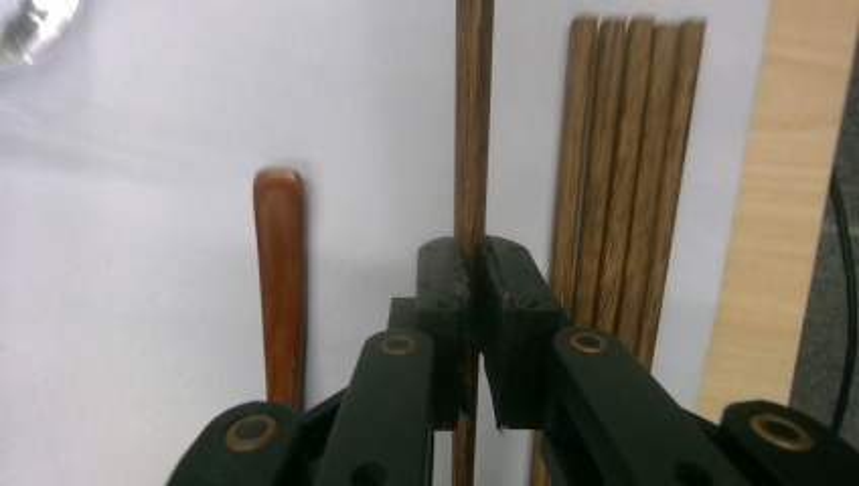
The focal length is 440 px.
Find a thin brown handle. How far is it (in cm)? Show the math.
Location: (278, 187)
Edge pixels: (262, 290), (302, 288)
Span in pixels = √((302 - 262)² + (290 - 288)²) = 40 px
Physical span ≈ 1.3 cm
Distance from the camera = focal length · physical span / span in pixels = 440 · 1.3 / 40 = 14.3 cm
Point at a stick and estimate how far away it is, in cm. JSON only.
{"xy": [475, 136], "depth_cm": 8.7}
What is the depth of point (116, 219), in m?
0.144
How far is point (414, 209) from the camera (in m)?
0.141
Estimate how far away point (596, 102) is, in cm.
13.3
